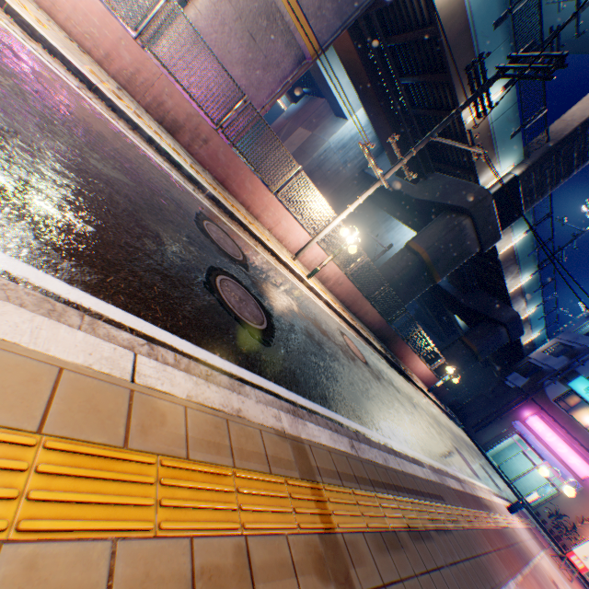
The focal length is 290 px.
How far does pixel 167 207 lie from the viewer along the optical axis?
183 inches

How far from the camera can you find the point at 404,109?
15430mm

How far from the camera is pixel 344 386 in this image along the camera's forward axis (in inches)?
225

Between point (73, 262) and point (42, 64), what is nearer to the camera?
point (73, 262)

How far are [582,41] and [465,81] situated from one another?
18.1 meters

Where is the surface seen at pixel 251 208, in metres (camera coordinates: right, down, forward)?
(-1.45, -2.91, 9.95)

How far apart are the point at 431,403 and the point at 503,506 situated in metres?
8.04

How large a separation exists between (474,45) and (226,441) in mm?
16010

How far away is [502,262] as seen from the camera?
66.4 feet

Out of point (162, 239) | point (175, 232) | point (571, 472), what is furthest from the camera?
point (571, 472)

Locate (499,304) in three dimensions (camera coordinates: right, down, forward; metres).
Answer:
(17.30, 0.82, 24.88)

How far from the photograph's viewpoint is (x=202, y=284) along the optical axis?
372 cm

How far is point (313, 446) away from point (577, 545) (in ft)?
50.3

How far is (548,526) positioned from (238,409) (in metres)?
30.3

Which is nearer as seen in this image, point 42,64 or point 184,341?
point 184,341

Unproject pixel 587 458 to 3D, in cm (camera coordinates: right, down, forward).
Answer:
(2117, 1186, 2127)

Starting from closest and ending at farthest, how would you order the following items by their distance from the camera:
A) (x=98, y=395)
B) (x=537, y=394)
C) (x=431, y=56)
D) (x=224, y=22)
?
(x=98, y=395)
(x=224, y=22)
(x=431, y=56)
(x=537, y=394)

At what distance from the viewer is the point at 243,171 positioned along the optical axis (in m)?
9.18

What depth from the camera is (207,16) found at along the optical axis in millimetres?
8086

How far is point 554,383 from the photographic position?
24.1 metres

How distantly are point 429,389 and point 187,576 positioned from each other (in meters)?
21.0

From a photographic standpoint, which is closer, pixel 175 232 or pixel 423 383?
pixel 175 232

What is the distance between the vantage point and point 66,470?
1.10 m
